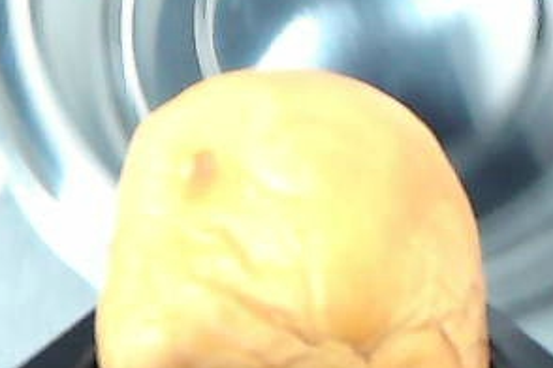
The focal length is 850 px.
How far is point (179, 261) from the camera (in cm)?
9.2
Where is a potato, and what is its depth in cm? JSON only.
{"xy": [294, 331], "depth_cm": 8.5}
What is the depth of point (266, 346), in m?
0.09
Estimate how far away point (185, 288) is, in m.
0.09
